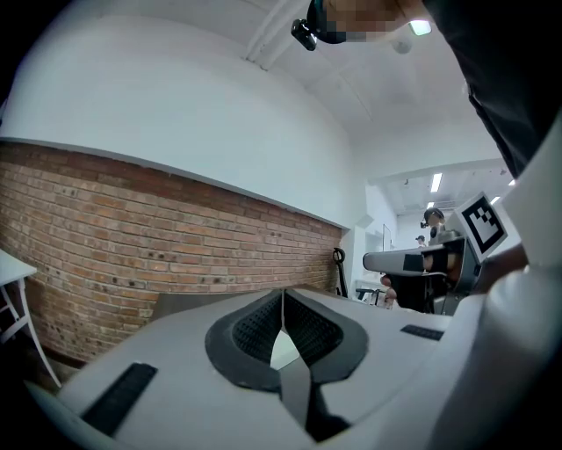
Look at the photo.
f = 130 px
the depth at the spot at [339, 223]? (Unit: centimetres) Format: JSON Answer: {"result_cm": 146.6}
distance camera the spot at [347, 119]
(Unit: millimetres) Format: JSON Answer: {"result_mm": 1770}
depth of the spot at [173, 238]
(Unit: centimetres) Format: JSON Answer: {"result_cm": 61.7}
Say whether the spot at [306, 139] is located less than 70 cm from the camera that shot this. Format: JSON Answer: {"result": false}
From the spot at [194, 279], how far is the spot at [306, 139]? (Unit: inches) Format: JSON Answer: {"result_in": 59.6}
